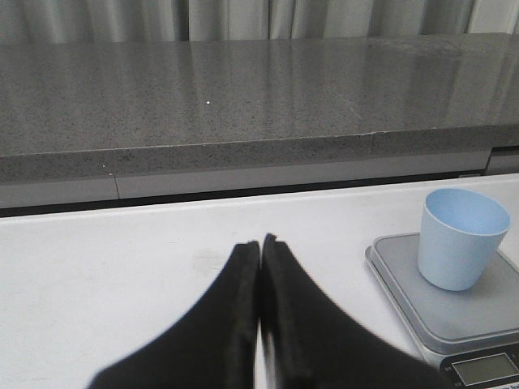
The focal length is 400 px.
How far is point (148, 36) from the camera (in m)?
1.080
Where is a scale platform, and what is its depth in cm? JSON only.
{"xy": [469, 323], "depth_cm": 37.2}
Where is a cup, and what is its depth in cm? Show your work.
Pixel: (443, 250)
Edges: (451, 290), (472, 190)
Apparent span = √((472 - 451)² + (290 - 190)²) = 102 px
True span ≈ 10.1 cm
Depth = focal length × true span / apparent span = 400 × 10.1 / 102 = 39.6 cm
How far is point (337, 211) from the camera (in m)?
0.576
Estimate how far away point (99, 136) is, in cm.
56.2
